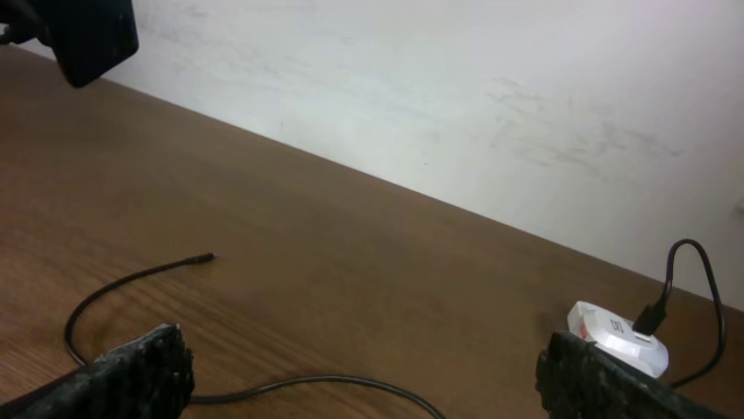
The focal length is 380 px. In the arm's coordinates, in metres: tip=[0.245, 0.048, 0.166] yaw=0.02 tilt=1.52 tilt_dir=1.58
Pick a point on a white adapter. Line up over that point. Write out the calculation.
White adapter: pixel (598, 325)
Going straight down, the gripper lands: below the image
Error right in the image ~ 0.238 m
Error up in the image ~ 0.181 m
Image right, in the arm's axes = (cos(yaw), sin(yaw)) = (cos(0.02), sin(0.02)) = (1.000, 0.020)
Image up, in the arm's axes = (-sin(yaw), cos(yaw)) = (-0.020, 1.000)
Move = error right * image right + error up * image up = 0.238 * (1.000, 0.020) + 0.181 * (-0.020, 1.000) = (0.234, 0.186) m
Goal = tip + move = (0.245, 0.048) + (0.234, 0.186) = (0.479, 0.234) m
Length of the move = sqrt(0.234**2 + 0.186**2) = 0.299 m
Lined up to begin with (within 0.02 m)? 0.299 >= 0.02, so no
